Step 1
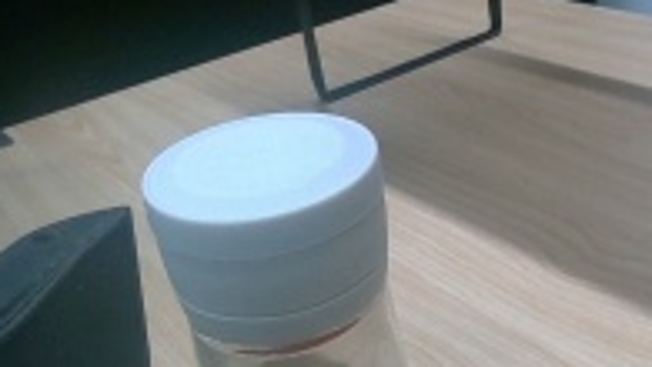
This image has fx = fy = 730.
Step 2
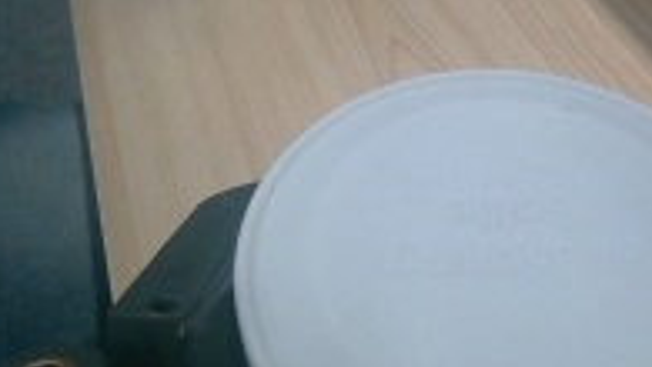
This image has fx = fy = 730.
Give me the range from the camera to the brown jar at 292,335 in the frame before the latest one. About 213 millimeters
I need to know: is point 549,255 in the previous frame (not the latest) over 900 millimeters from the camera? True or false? False
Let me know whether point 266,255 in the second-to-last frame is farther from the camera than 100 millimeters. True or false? True
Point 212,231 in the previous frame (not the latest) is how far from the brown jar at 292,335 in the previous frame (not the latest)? About 39 millimeters
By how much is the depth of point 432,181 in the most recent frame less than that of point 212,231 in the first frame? 107 millimeters
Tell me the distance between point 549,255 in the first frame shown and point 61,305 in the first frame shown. About 368 millimeters
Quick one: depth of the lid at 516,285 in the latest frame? About 82 millimeters
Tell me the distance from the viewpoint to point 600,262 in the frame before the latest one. About 395 millimeters
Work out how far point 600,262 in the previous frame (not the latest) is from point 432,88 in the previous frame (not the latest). About 338 millimeters
